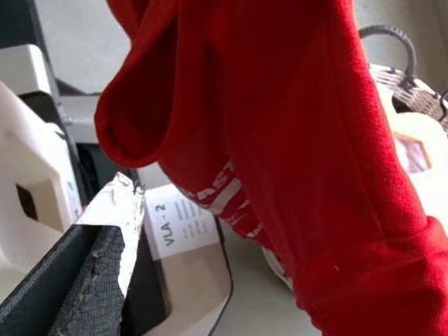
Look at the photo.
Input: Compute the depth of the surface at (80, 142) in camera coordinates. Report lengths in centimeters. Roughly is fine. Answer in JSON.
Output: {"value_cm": 75}
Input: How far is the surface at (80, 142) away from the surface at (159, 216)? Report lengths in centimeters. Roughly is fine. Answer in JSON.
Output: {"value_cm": 15}
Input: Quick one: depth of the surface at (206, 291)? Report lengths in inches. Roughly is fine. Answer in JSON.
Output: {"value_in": 28}
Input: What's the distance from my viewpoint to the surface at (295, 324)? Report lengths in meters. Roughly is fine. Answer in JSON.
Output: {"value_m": 0.95}
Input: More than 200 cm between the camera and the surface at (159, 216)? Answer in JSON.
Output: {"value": false}
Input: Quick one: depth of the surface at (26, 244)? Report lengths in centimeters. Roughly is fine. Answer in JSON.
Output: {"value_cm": 33}
